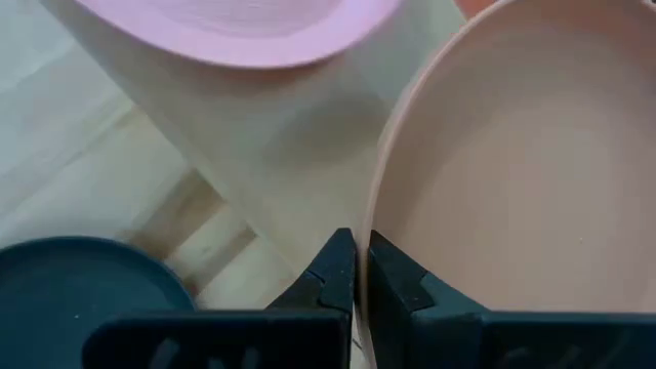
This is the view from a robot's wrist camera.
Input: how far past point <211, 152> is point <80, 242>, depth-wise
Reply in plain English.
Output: Seen from the camera, point <80, 242> lies further off than point <211, 152> by about 0.101 m.
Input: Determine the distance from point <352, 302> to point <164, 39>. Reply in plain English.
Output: The straight-line distance between point <352, 302> and point <164, 39> is 0.138 m.
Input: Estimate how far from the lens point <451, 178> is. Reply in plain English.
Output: Point <451, 178> has a depth from the camera of 0.123 m.
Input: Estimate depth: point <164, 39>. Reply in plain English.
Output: The range from the camera to point <164, 39> is 0.140 m.
